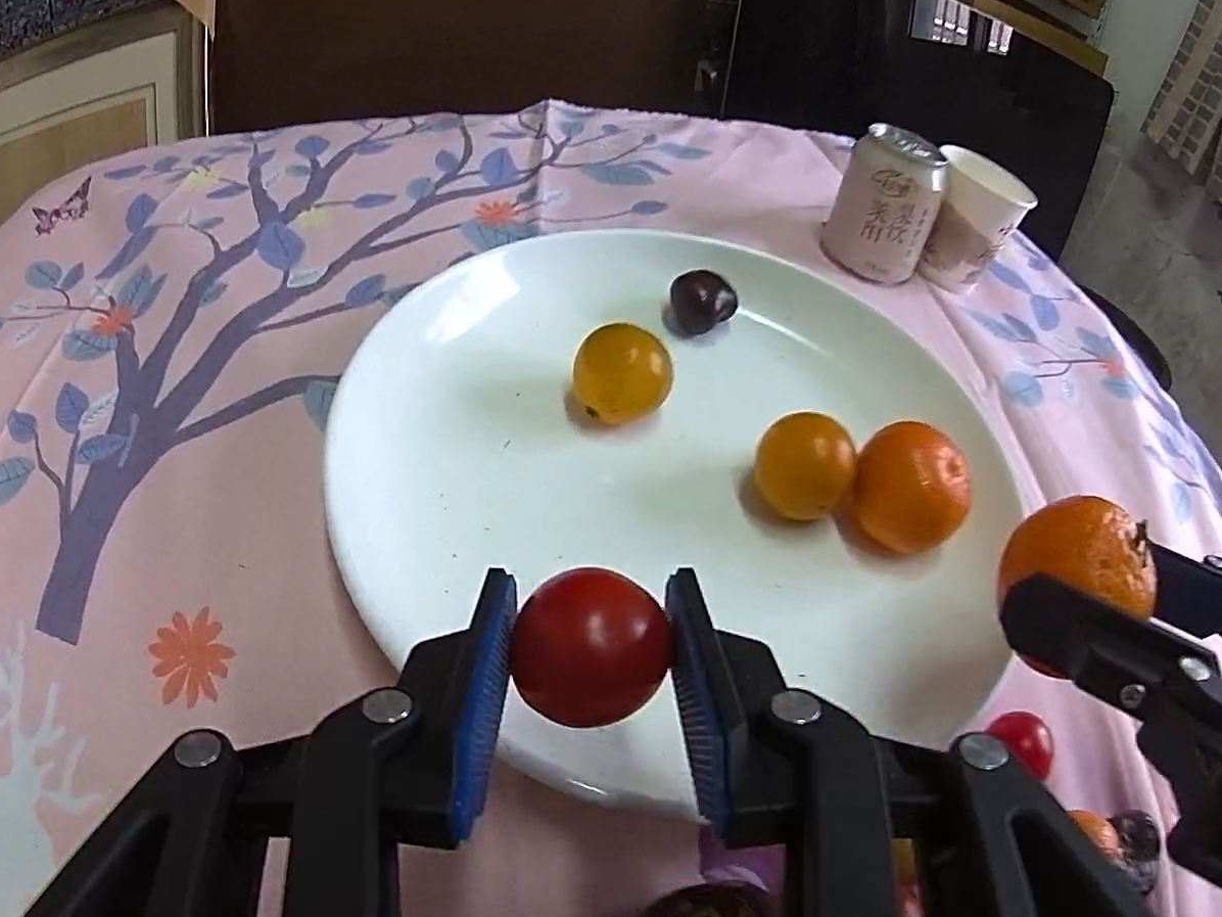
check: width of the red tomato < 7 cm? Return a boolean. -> True
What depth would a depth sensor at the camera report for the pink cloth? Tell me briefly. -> Somewhere near 25 cm.
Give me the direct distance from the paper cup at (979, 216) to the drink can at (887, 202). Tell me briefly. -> ~7 cm
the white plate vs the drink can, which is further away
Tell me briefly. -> Looks like the drink can.
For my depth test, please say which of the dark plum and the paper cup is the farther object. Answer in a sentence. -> I think the paper cup.
